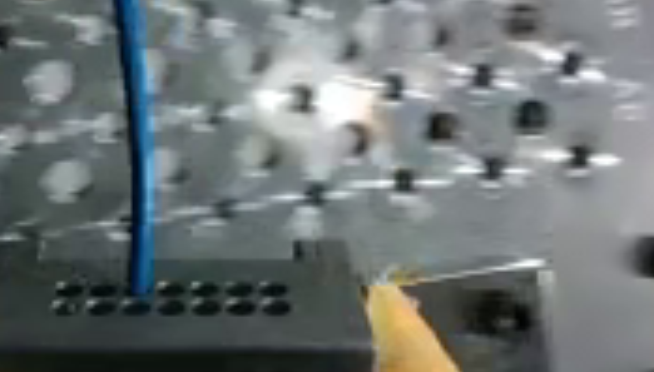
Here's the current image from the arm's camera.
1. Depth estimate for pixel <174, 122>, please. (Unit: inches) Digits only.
8.9
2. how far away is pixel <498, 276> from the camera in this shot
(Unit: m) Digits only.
0.249
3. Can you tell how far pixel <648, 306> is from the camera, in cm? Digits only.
26.5
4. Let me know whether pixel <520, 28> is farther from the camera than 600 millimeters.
No.
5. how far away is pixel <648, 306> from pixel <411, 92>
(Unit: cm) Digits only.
7.3
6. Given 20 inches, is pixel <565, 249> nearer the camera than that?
Yes.
